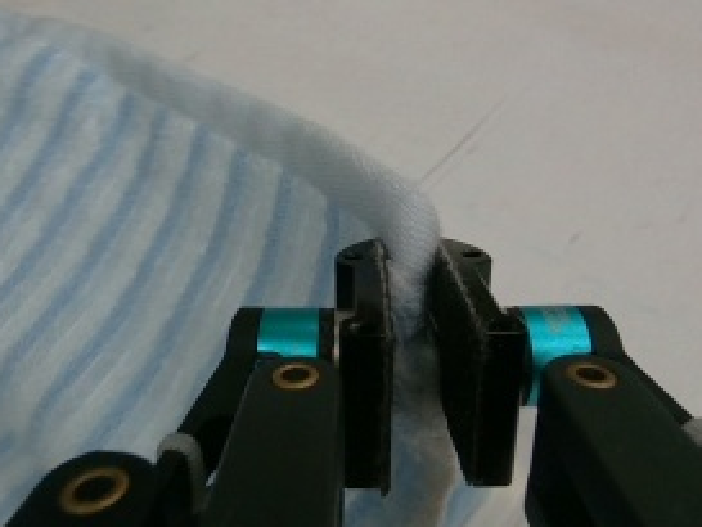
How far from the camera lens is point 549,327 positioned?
0.254ft

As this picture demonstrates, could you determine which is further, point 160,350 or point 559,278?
point 559,278

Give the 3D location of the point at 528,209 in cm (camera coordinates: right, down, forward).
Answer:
(6.6, -2.0, 20.8)

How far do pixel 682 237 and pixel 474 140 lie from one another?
85 mm

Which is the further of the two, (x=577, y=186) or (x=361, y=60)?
(x=361, y=60)

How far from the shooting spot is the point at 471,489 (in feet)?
0.49

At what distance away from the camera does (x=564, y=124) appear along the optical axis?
0.23 meters

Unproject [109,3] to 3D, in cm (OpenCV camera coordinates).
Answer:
(-14.0, -15.0, 32.2)

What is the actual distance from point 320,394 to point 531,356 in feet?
0.10

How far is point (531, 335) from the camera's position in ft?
0.25

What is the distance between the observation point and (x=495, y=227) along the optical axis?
0.20m

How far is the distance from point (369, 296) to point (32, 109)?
17.3 cm

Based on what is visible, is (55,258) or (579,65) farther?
(579,65)

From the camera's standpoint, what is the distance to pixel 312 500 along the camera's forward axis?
0.158 feet

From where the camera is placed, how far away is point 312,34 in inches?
11.24

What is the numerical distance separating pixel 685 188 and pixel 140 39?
26.8 centimetres

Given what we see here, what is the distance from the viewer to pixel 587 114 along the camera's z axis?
0.23 metres

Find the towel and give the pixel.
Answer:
[63, 217]
